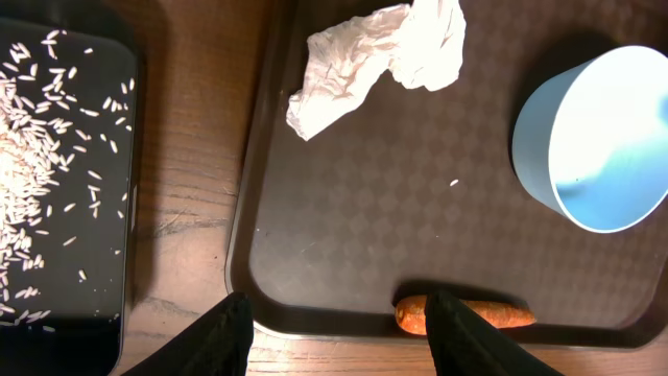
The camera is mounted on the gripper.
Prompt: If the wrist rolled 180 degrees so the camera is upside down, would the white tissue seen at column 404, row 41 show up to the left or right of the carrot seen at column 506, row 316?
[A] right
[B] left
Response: [A] right

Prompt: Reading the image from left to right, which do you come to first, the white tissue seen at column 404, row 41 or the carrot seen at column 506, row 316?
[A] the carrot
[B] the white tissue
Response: [B] the white tissue

